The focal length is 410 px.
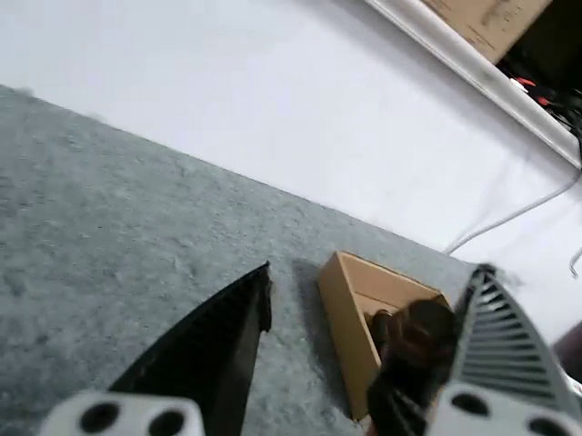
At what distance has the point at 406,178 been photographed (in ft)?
1.955

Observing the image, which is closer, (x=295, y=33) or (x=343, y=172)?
(x=295, y=33)

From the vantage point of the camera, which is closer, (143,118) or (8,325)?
(8,325)

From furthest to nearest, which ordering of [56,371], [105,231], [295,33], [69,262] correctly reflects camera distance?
[295,33] > [105,231] > [69,262] > [56,371]

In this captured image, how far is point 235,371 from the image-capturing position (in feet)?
0.309

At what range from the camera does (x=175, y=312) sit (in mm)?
282

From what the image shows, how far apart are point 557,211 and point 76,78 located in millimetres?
786

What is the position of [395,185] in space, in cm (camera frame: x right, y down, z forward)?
(15.2, -4.8, 59.8)

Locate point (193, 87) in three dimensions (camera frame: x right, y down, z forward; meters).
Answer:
(-0.102, -0.137, 0.429)

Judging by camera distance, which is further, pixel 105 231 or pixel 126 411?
pixel 105 231

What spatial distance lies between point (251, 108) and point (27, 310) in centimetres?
31.0

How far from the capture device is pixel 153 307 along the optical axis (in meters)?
0.275

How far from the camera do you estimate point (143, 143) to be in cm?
43.6

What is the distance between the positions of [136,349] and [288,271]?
181mm

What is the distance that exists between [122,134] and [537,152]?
23.47 inches

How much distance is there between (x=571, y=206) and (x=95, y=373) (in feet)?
2.694

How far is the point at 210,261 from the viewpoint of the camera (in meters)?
0.345

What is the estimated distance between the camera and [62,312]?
0.776 feet

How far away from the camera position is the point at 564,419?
0.211 ft

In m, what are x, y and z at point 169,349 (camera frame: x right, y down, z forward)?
(-0.028, 0.030, 0.094)

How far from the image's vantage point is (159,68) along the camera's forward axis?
409 mm

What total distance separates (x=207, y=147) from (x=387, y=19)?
0.242m

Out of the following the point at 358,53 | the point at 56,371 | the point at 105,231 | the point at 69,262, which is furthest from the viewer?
the point at 358,53
